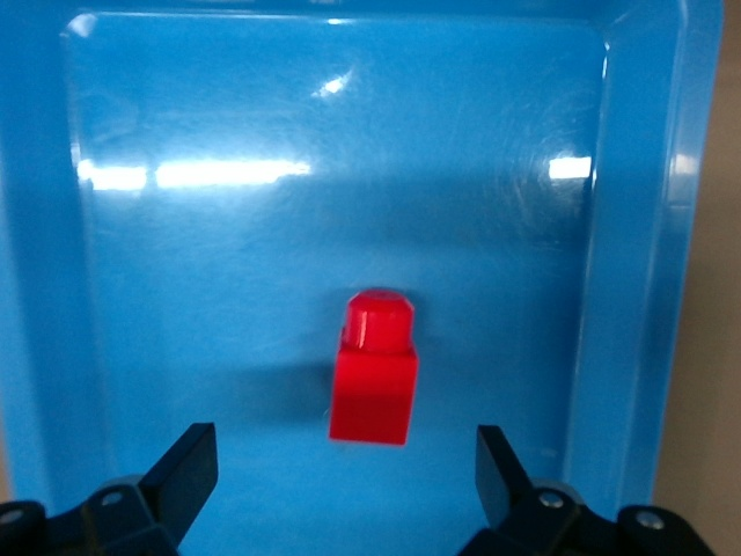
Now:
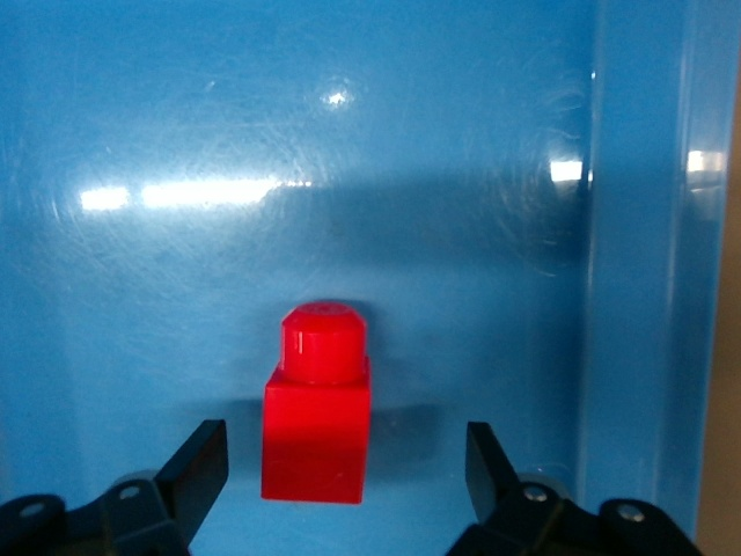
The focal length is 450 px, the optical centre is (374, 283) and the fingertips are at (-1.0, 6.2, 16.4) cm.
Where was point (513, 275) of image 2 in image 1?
[525, 269]
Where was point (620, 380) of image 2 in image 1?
[604, 362]
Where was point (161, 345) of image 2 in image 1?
[243, 318]
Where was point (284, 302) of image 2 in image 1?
[344, 288]
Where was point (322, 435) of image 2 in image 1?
[380, 391]
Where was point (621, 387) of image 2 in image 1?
[605, 368]
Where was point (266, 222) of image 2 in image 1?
[334, 223]
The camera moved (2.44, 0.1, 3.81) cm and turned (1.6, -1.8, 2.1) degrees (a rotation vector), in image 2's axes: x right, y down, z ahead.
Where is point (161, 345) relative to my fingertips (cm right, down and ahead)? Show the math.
Same point in image 1: (243, 318)
Lens distortion: small
With the camera's turn undone = (243, 318) rotated by (-1.6, 1.8, -2.1) degrees = (259, 335)
Shift in x = 259 - 161 = 98 px
Pixels from centre = 259 - 374 = -115 px
Depth = (focal length * move right - pixels from centre * move ahead) / shift = (450 * 2.44 - (-115) * 3.81) / 98 = (1098 - (-438.15)) / 98 = 1536.15 / 98 = 15.7 cm
Right of the camera = (x - centre x) * depth / focal length = (161 - 374) * 15.7 / 450 = -7.4 cm
Down from the camera = (y - centre y) * depth / focal length = (345 - 283) * 15.7 / 450 = 2.2 cm
From the fingertips = (right, down, depth) - fingertips = (-7.4, 2.2, 15.7) - (-1.0, 6.2, 16.4) = (-6.4, -4.0, -0.7) cm
Would the fingertips close on that exact spot? no
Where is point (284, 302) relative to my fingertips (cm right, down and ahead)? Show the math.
Same point in image 1: (344, 288)
Lens distortion: small
With the camera's turn undone = (344, 288) rotated by (-1.6, 1.8, -2.1) degrees = (359, 301)
Shift in x = 359 - 284 = 75 px
Pixels from centre = 359 - 374 = -15 px
Depth = (focal length * move right - pixels from centre * move ahead) / shift = (450 * 2.44 - (-15) * 3.81) / 75 = (1098 - (-57.15)) / 75 = 1155.15 / 75 = 15.4 cm
Right of the camera = (x - centre x) * depth / focal length = (284 - 374) * 15.4 / 450 = -3.1 cm
Down from the camera = (y - centre y) * depth / focal length = (302 - 283) * 15.4 / 450 = 0.7 cm
From the fingertips = (right, down, depth) - fingertips = (-3.1, 0.7, 15.4) - (-1.0, 6.2, 16.4) = (-2.1, -5.5, -1.0) cm
Would the fingertips close on that exact spot? no
